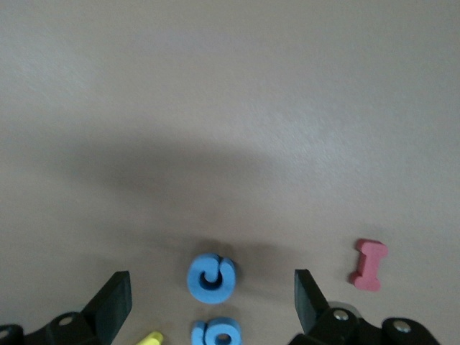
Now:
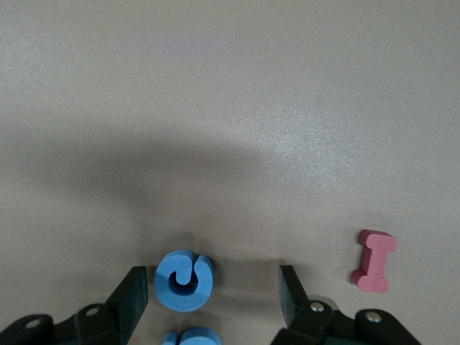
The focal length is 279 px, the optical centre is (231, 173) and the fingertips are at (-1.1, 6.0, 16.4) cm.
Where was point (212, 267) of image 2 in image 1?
[235, 268]
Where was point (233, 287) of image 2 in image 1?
[250, 284]
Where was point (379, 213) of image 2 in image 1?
[372, 224]
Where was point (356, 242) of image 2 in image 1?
[353, 249]
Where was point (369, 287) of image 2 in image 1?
[364, 287]
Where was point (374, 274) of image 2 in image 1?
[368, 275]
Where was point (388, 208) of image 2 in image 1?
[381, 220]
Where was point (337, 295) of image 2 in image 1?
[338, 292]
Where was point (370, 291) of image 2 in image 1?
[365, 289]
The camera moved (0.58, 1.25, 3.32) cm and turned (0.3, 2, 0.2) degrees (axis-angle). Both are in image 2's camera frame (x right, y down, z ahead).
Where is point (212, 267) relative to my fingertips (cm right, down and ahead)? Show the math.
Match in image 1: (235, 268)
Lens distortion: small, but the shift is too small to rely on once the turn is undone
Estimated depth ≈ 15.3 cm
Right of the camera = (x − centre x) × depth / focal length = (212 − 231) × 15.3 / 279 = -1.0 cm
Down from the camera = (y − centre y) × depth / focal length = (267 − 173) × 15.3 / 279 = 5.2 cm
Offset = (right, down, depth) − fingertips = (-1.0, 5.2, 15.3) − (-1.1, 6.0, 16.4) = (0.1, -0.8, -1.1) cm
Between the fingers? yes
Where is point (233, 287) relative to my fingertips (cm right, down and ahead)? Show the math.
Match in image 1: (250, 284)
Lens distortion: small
With the camera's turn undone = (250, 284) rotated by (-0.3, -2, -0.2) degrees = (241, 285)
Disparity in x = 241 − 233 = 8 px, too small to triangulate
Estimated depth ≈ 15.5 cm
Right of the camera = (x − centre x) × depth / focal length = (233 − 231) × 15.5 / 279 = 0.1 cm
Down from the camera = (y − centre y) × depth / focal length = (287 − 173) × 15.5 / 279 = 6.3 cm
Offset = (right, down, depth) − fingertips = (0.1, 6.3, 15.5) − (-1.1, 6.0, 16.4) = (1.2, 0.3, -0.9) cm
Between the fingers? yes
